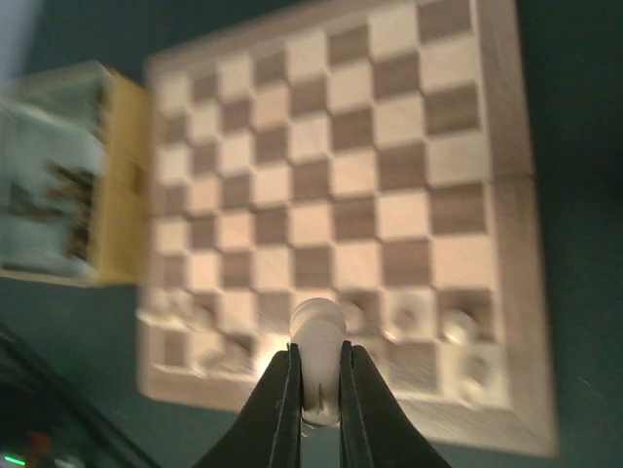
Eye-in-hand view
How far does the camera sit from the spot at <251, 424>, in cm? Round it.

6 centimetres

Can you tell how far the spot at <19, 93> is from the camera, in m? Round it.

0.38 metres

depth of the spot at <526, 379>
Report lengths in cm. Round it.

19 centimetres

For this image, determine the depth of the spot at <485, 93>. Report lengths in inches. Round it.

8 inches

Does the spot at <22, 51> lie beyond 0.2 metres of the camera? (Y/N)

Y

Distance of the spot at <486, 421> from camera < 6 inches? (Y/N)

N

